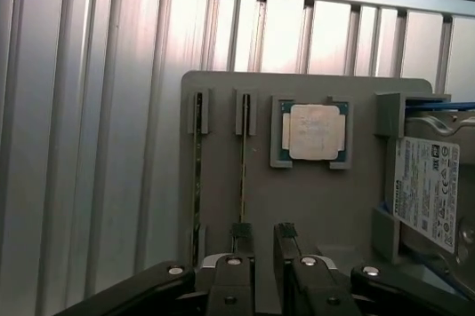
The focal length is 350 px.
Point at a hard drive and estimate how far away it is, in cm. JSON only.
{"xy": [453, 205], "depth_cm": 19.6}
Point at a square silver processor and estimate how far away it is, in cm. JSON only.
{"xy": [314, 130], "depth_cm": 27.3}
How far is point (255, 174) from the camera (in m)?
0.28
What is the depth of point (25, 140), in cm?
28.7
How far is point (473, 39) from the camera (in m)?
0.30
